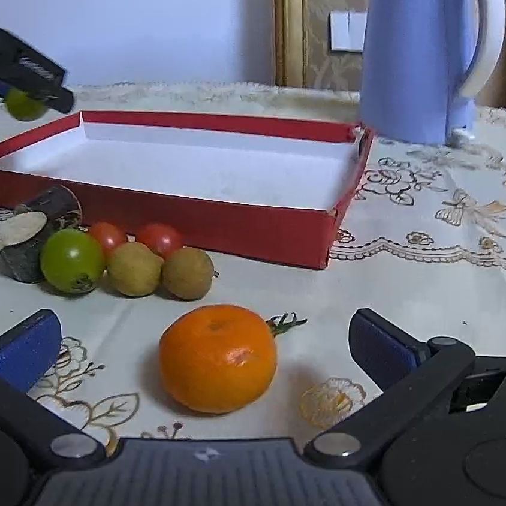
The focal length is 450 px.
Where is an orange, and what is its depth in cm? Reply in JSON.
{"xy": [217, 359], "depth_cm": 14.6}
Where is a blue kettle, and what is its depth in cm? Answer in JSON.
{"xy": [427, 41], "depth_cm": 41.6}
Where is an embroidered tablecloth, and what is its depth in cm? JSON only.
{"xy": [481, 287], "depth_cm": 21.2}
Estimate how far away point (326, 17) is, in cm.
93.4
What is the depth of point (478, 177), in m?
0.35
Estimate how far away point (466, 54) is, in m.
0.41
